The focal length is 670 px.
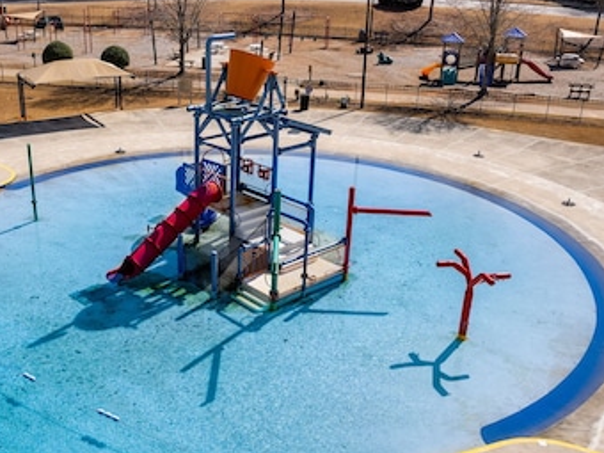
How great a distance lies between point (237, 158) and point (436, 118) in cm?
2128

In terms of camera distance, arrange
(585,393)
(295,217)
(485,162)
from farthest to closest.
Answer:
1. (485,162)
2. (295,217)
3. (585,393)

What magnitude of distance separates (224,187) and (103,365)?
25.5 feet

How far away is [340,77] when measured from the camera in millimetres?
50361

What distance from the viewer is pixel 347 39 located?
6744cm

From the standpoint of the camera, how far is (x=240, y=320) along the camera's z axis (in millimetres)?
19165

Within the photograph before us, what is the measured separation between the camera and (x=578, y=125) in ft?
127

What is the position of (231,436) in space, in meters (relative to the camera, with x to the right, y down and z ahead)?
(-1.57, 4.62, 14.81)

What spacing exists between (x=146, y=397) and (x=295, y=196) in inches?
551

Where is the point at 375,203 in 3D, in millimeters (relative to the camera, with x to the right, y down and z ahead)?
(2870, -936, 27707)

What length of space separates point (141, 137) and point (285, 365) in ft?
64.5

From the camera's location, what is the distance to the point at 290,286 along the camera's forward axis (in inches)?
814

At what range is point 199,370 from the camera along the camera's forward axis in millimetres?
16827

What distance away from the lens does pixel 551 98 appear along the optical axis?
4523 cm

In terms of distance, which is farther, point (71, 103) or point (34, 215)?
point (71, 103)

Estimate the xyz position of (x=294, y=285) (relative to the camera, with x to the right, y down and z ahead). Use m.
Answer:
(-0.29, 1.79, 20.78)

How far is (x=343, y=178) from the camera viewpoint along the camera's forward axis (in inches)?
1191

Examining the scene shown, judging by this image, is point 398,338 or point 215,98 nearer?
point 398,338

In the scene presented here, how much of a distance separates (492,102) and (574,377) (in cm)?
2910

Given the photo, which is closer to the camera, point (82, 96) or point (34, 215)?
point (34, 215)

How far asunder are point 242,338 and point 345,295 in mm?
3994

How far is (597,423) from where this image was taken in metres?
15.8

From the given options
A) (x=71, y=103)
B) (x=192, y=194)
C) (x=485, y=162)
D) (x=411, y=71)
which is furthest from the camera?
(x=411, y=71)
